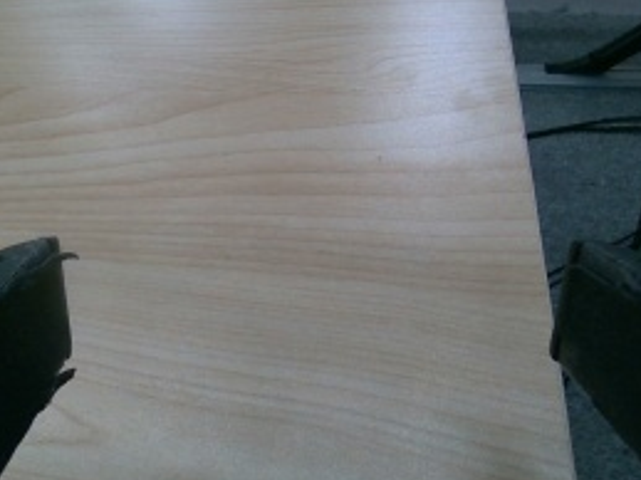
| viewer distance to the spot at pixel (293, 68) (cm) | 21.1 |
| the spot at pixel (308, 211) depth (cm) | 16.0 |
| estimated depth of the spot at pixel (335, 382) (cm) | 12.4 |
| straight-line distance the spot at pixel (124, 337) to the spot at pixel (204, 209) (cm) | 4.7 |
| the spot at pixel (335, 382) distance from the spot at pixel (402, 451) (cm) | 2.0 |
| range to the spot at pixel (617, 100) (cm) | 115.9 |
